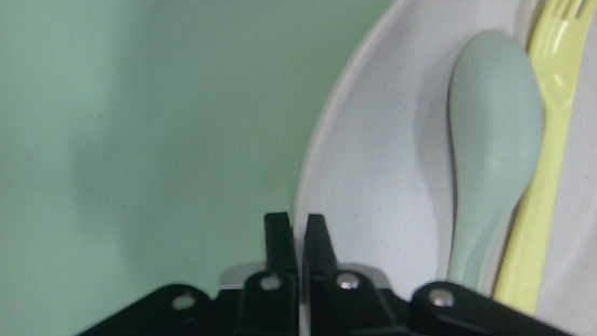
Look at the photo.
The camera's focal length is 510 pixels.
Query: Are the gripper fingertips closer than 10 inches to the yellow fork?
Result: Yes
